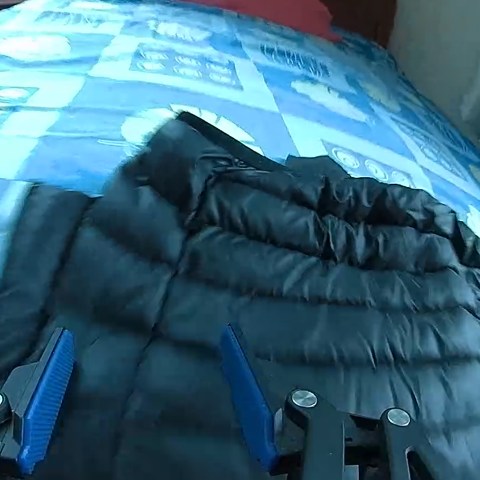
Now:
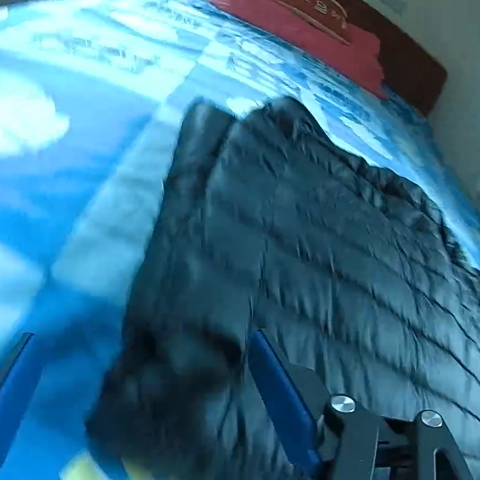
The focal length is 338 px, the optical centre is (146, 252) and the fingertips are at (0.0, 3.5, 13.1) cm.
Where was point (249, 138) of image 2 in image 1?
[106, 246]
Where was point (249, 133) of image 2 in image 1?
[105, 236]
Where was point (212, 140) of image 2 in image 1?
[51, 259]
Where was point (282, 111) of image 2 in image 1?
[168, 158]
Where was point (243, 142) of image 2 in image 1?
[97, 255]
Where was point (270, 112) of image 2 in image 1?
[145, 172]
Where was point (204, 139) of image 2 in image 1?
[39, 261]
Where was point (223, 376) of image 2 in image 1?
out of view
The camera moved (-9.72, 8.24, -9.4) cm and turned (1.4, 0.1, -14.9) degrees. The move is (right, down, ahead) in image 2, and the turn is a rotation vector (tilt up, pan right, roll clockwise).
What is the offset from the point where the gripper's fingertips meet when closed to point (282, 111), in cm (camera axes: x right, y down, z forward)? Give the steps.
Same point in image 1: (168, 158)
Lens distortion: too large to triangulate
Depth by eye ~ 26.9 cm
Right of the camera ~ 12.3 cm
Down from the camera ~ -12.8 cm
From the fingertips = (right, down, depth) - fingertips = (12.3, -12.8, 26.9) - (0.0, 3.5, 13.1) = (12.3, -16.3, 13.8) cm
Would the fingertips close on that exact spot? no
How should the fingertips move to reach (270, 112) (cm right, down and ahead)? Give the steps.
Same point in image 1: (145, 172)
Lens distortion: too large to triangulate
Depth by eye ~ 26.8 cm
Right of the camera ~ 11.0 cm
Down from the camera ~ -12.5 cm
From the fingertips = (right, down, depth) - fingertips = (11.0, -12.5, 26.8) - (0.0, 3.5, 13.1) = (11.0, -16.0, 13.7) cm
Would the fingertips close on that exact spot? no
